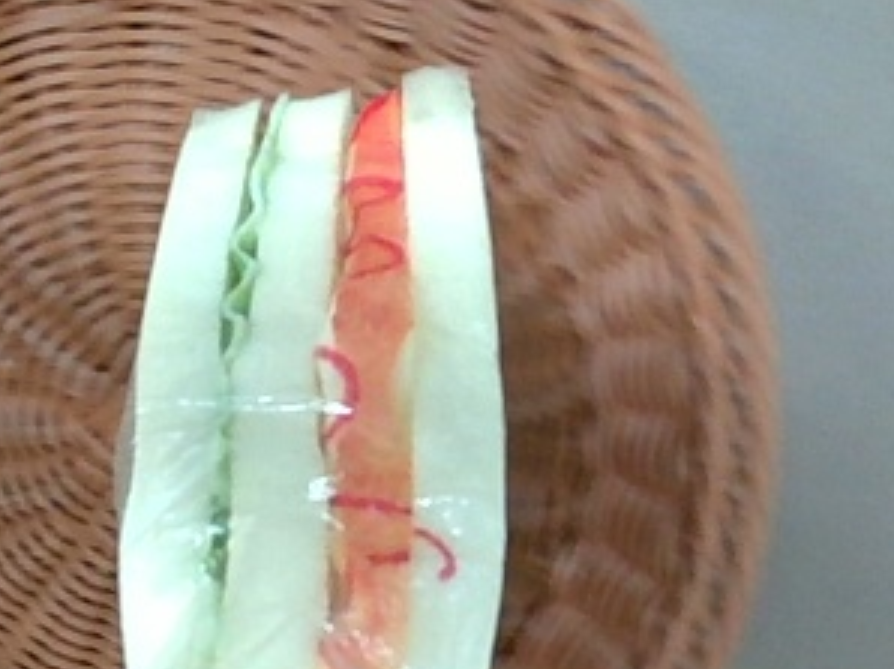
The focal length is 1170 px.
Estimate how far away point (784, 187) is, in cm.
29.5
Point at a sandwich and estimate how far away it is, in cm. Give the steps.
Pixel: (316, 577)
Edges: (121, 547), (502, 547)
Span in the image = 502 - 121 = 381 px
Real span ≈ 4.9 cm
Depth = focal length × real span / span in the image = 1170 × 4.9 / 381 = 15.0 cm
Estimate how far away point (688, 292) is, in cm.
24.6
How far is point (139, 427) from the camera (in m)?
0.159
